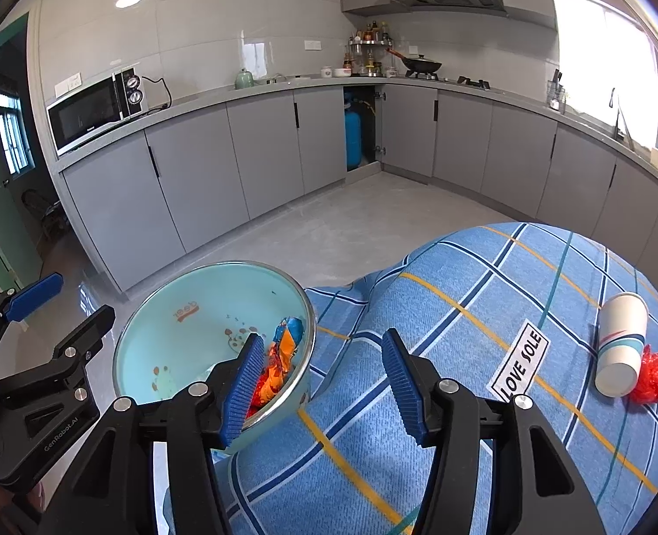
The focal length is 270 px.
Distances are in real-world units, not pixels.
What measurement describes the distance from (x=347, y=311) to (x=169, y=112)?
1.04 metres

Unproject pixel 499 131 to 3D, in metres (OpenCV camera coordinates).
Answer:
(1.060, -0.836, 1.260)

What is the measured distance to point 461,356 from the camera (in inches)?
7.29

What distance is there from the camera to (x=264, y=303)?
13.42 inches

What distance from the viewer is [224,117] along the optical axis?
40.69 inches

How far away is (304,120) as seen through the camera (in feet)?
4.46

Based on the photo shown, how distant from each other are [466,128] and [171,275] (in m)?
1.96

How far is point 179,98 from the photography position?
1.24 meters

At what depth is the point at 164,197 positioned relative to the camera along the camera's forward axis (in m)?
1.01

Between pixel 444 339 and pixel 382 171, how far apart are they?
2.11 metres

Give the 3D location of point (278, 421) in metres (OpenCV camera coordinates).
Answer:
(-0.039, 0.123, 0.187)

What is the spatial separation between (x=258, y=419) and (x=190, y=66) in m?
1.87

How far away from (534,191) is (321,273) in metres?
1.43

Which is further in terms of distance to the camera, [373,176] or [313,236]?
[373,176]

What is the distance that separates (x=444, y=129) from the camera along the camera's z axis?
1.54m

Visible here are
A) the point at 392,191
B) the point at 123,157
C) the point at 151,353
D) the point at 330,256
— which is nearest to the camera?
the point at 151,353

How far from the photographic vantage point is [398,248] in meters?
1.32

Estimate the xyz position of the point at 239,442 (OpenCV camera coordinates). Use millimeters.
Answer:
(-71, 141, 175)

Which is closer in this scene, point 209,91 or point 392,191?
point 209,91

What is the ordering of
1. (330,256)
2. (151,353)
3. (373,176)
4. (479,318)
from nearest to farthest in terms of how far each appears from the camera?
(479,318) < (151,353) < (330,256) < (373,176)

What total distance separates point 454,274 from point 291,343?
0.608 ft

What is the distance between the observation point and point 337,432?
5.94 inches

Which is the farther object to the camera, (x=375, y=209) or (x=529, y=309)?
(x=375, y=209)
